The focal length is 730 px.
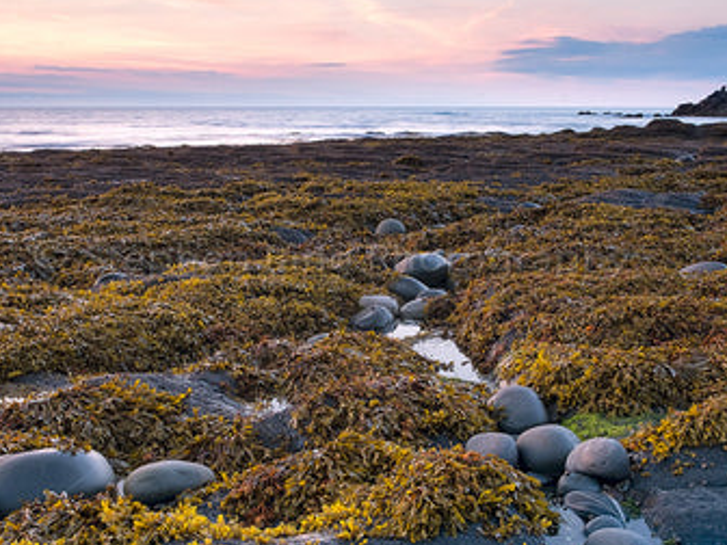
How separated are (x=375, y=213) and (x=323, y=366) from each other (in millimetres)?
8450

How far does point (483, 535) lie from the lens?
123 inches

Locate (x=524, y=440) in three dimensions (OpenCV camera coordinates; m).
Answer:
(0.92, 0.96, 4.11)

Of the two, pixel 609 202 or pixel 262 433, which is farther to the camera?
pixel 609 202

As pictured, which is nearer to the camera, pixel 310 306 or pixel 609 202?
pixel 310 306

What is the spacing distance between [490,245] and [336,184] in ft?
27.7

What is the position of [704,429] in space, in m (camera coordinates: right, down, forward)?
(1.91, 0.88, 4.03)

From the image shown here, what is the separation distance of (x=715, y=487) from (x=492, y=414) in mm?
1427

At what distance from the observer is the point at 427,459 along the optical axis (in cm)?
348

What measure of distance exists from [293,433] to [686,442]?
2320mm

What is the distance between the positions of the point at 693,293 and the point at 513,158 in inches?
720

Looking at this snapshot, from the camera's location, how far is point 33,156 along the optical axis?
2777 centimetres

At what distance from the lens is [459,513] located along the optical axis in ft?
10.4

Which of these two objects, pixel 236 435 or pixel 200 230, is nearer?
pixel 236 435

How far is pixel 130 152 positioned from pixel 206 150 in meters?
2.94

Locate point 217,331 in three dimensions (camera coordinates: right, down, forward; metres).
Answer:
(-1.34, 0.55, 6.68)

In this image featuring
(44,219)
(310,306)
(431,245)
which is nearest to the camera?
(310,306)

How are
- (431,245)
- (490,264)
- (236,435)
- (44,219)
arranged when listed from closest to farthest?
(236,435)
(490,264)
(431,245)
(44,219)

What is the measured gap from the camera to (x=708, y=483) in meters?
3.71

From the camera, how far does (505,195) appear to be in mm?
15907

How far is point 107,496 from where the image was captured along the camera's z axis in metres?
3.66

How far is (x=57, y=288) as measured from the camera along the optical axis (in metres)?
8.25

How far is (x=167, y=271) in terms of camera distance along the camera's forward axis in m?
9.20
